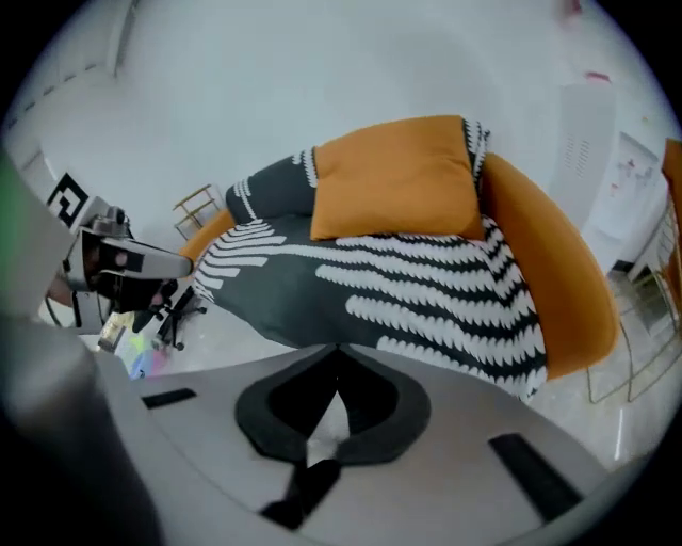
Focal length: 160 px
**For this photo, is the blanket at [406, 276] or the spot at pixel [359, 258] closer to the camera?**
blanket at [406, 276]

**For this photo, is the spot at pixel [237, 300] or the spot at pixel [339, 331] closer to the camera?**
spot at pixel [339, 331]

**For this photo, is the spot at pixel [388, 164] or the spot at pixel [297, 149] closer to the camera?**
spot at pixel [388, 164]

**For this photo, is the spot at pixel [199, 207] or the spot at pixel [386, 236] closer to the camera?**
spot at pixel [386, 236]

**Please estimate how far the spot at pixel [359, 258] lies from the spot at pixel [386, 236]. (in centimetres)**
10.7

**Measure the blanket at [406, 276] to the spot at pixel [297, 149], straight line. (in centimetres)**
73.7

